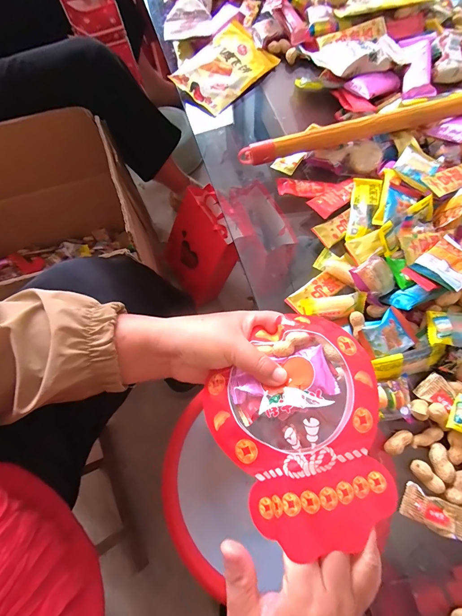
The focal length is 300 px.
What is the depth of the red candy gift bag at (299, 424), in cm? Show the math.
Edges: (259, 330), (362, 550)
Real size ≈ 20.9 cm
Size in pixels = √((362 − 259)² + (550 − 330)²) = 243 px
Distance = focal length × real size ÷ size in pixels = 300 × 20.9 ÷ 243 = 25.8 cm
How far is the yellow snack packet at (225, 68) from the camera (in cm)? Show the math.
Edges: (178, 90), (248, 32)
Real size ≈ 14.3 cm
Size in pixels = √((248 − 178)² + (90 − 32)²) = 91 px
Distance = focal length × real size ÷ size in pixels = 300 × 14.3 ÷ 91 = 47.1 cm
